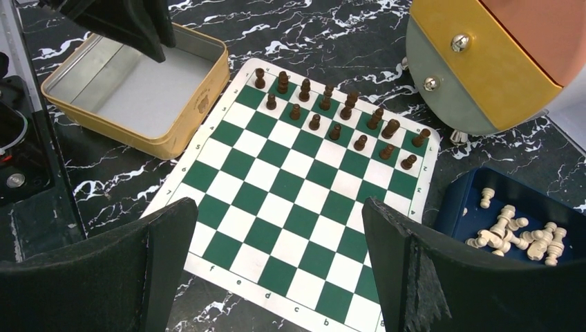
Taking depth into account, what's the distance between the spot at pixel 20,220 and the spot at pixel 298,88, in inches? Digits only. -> 16.1
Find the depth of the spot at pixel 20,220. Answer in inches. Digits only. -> 14.3
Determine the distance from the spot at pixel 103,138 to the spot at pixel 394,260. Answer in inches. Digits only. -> 17.3
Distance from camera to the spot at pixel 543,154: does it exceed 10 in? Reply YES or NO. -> YES
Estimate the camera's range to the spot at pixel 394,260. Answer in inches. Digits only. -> 4.1
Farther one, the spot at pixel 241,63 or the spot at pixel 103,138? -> spot at pixel 241,63
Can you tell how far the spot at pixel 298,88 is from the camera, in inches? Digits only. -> 18.9
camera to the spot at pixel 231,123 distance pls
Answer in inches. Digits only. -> 17.4
